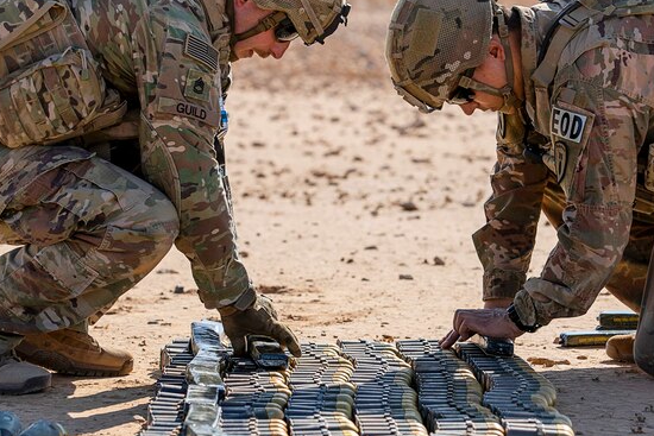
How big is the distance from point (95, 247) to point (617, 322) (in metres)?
3.03

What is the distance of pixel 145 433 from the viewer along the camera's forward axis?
237 inches

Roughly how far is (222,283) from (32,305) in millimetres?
910

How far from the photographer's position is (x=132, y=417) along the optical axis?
6.70 meters

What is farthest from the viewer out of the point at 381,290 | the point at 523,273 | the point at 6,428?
the point at 381,290

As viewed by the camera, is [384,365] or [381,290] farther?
[381,290]

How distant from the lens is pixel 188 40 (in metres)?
6.77

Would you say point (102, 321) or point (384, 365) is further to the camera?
point (102, 321)

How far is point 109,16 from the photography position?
269 inches

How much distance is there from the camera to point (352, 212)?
12.2 m

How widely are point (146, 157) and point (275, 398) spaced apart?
1265 mm

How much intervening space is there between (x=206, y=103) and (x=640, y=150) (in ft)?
6.55

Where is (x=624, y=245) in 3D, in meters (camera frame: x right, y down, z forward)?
(1.33, 0.12, 6.81)

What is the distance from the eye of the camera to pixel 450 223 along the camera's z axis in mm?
11563

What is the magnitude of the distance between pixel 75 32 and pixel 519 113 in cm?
210

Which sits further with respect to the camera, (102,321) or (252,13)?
(102,321)

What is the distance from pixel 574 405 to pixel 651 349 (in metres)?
0.60

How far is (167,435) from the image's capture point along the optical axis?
5.98 metres

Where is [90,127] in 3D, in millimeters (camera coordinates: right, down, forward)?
(-1070, -410, 7034)

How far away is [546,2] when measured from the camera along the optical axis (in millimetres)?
7129

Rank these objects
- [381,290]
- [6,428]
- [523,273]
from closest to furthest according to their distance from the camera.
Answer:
1. [6,428]
2. [523,273]
3. [381,290]

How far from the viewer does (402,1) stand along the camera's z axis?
6911 mm

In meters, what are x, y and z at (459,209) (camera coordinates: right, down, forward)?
(1.05, -0.07, 12.11)
